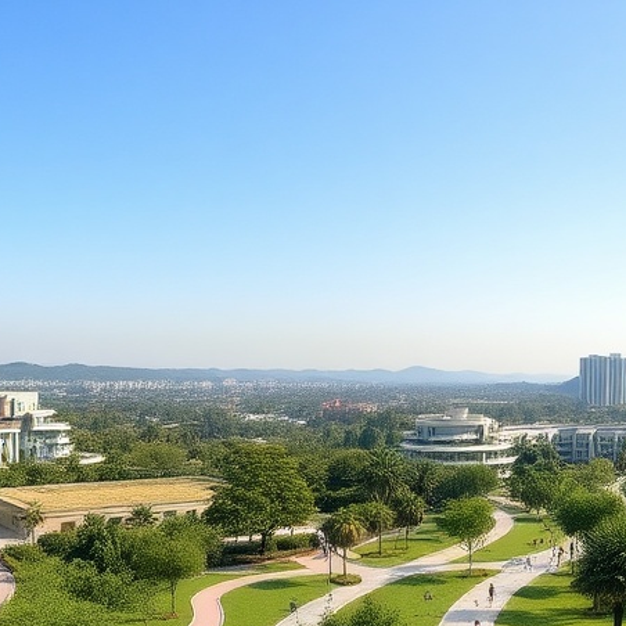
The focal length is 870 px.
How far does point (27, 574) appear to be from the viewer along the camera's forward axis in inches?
1409

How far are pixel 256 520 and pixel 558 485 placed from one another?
21029 millimetres

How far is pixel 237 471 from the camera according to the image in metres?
50.1

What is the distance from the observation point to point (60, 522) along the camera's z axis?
5307 cm

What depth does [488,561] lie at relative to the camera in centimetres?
4740

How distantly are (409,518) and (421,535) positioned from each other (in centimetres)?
466

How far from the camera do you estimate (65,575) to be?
106ft

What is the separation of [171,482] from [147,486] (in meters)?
2.99

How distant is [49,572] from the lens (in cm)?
3235

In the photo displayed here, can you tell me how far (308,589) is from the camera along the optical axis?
133 feet

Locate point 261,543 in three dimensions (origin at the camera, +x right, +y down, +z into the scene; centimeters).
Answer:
(-313, 1406, 5144)

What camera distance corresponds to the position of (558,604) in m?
35.8

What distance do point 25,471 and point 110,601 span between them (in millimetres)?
43439

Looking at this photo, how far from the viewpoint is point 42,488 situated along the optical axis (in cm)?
6245

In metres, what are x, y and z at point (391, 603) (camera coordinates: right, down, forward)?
(3.46, 12.93, 37.15)

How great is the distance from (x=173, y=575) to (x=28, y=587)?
600cm

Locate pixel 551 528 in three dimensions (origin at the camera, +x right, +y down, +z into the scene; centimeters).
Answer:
(1518, 1380, 5343)

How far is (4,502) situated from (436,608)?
107 ft
